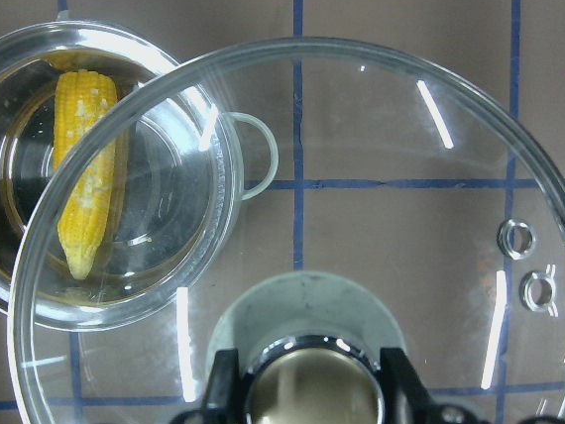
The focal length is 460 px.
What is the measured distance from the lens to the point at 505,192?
0.512 meters

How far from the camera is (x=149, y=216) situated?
412 mm

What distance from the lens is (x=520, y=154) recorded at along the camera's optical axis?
7.27 inches

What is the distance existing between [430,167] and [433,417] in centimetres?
42.3

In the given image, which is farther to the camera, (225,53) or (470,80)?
(470,80)

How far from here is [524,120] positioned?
0.507 m

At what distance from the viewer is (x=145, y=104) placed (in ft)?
0.603

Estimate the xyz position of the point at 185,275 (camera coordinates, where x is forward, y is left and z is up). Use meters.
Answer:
(0.393, 0.083, -0.055)

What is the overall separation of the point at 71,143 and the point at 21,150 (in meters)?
0.075

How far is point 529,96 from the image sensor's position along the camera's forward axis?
19.87 inches

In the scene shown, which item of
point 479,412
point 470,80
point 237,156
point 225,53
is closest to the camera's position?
point 225,53

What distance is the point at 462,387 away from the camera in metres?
0.529

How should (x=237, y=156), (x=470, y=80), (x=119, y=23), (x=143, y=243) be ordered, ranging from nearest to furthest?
(x=237, y=156)
(x=143, y=243)
(x=119, y=23)
(x=470, y=80)

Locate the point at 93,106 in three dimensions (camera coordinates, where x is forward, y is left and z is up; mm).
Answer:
(385, 159, 89)

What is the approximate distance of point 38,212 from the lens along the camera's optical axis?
18.3 centimetres

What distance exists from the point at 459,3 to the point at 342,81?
15.1 cm

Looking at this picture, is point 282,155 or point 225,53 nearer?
point 225,53

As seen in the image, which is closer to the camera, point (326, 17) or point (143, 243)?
point (143, 243)

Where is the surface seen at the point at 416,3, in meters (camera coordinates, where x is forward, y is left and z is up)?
(0.488, -0.142, 0.221)

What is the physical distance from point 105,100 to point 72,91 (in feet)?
0.086

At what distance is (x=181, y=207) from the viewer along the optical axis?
0.406 metres

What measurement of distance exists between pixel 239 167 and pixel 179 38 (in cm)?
18.4

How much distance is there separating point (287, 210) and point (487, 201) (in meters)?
0.220
